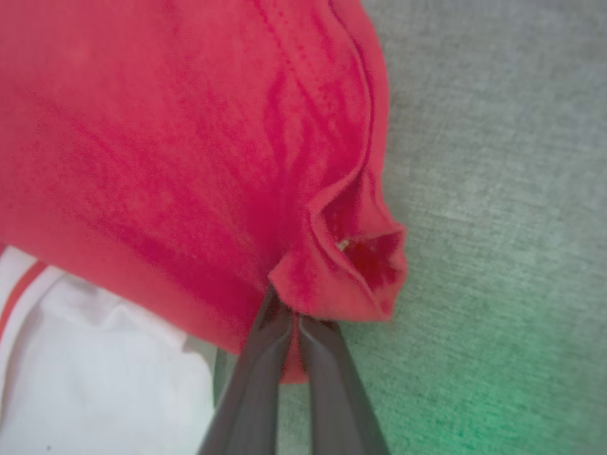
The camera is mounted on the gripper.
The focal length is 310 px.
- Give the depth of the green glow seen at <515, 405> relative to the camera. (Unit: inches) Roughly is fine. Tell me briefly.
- The green glow seen at <515, 405> lies at roughly 3 inches from the camera.
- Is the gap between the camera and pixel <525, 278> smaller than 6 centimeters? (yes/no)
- no
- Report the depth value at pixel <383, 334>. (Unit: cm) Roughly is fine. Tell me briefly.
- Relative to the camera, pixel <383, 334> sits at a depth of 9 centimeters.
